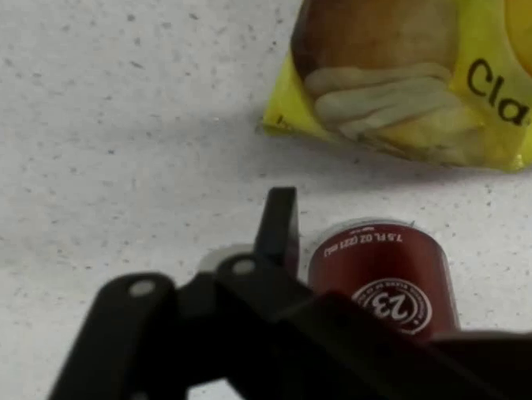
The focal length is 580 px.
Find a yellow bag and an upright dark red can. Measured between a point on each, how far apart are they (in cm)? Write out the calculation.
Yellow bag: at (489, 30), depth ≈ 12.4 cm
Upright dark red can: at (378, 279), depth ≈ 19.9 cm
Offset in the image plane ≈ 7.4 cm
Depth offset = 19.9 − 12.4 = 7.5 cm
Straight-line distance = √(offset in the image plane² + depth offset²) = √(7.4² + 7.5²) = 10.5 cm
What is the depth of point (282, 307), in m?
0.098
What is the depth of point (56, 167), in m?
0.204
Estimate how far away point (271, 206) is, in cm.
14.2
